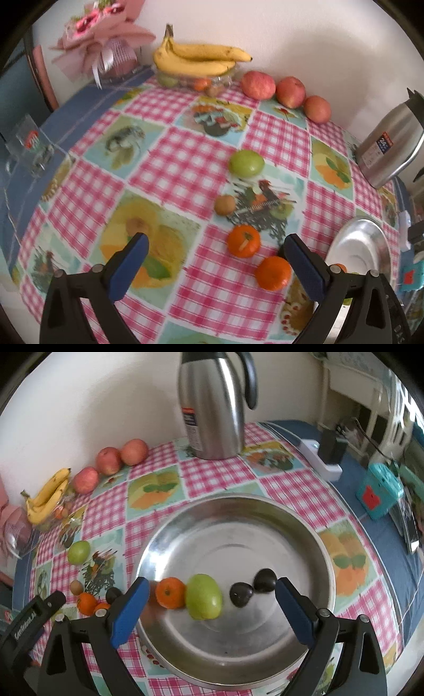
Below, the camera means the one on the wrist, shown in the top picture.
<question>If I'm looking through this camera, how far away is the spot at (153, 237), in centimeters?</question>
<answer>18 centimeters</answer>
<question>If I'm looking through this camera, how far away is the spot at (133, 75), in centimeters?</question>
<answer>36 centimeters</answer>
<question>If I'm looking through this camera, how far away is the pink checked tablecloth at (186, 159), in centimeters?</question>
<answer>23 centimeters</answer>
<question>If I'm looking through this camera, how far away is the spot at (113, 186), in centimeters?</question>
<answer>20 centimeters</answer>
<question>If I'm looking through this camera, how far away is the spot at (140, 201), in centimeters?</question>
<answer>20 centimeters</answer>
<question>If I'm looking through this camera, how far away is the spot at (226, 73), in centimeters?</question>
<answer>28 centimeters</answer>
